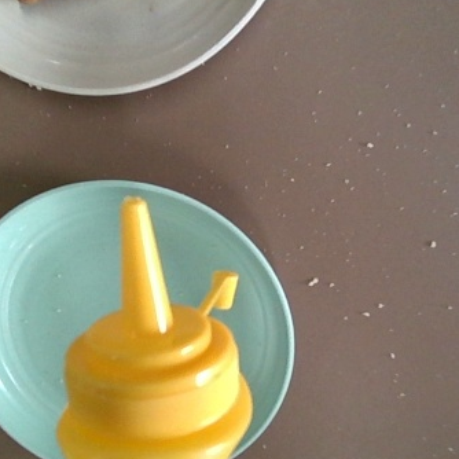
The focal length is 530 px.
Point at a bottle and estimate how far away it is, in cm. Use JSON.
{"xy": [153, 418], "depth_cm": 10.4}
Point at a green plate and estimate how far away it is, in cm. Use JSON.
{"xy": [2, 308], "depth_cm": 32.2}
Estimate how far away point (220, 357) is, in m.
0.112
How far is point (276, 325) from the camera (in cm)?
30.6
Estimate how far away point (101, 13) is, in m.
0.265
